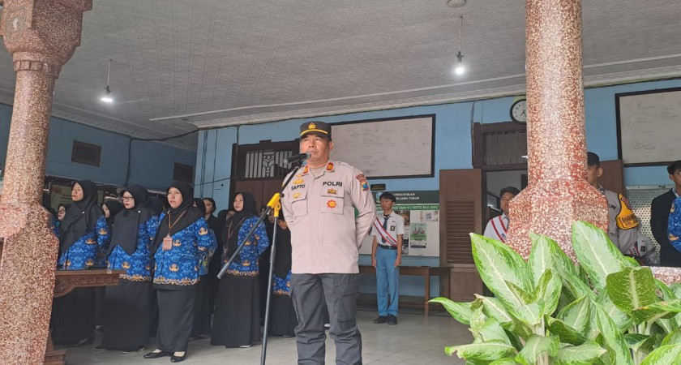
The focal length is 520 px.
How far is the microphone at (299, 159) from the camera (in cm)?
277.3
